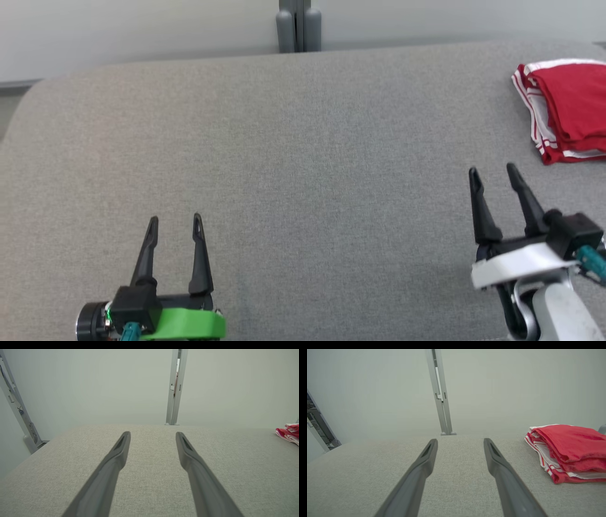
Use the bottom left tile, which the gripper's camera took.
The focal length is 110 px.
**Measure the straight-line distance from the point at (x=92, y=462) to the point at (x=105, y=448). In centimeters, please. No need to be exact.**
roughly 6 centimeters

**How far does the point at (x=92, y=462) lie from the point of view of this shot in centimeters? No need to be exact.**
roughly 28 centimeters

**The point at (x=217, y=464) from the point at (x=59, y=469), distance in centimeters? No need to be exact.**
roughly 39 centimeters

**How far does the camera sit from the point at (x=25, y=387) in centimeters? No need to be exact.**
roughly 70 centimeters

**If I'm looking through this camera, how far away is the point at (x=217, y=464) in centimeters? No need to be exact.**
roughly 28 centimeters

